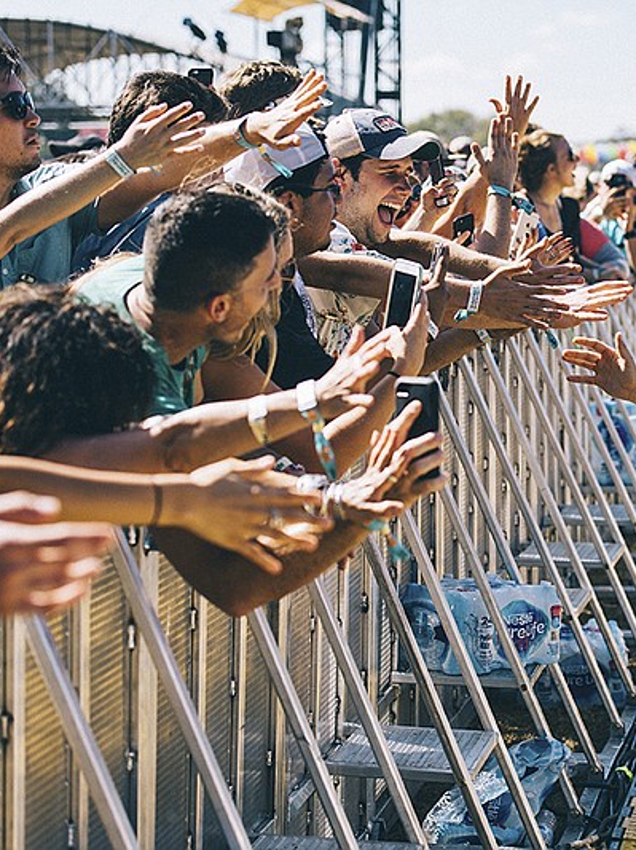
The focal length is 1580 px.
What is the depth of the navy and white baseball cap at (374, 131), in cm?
489.1
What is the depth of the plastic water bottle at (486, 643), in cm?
542.6
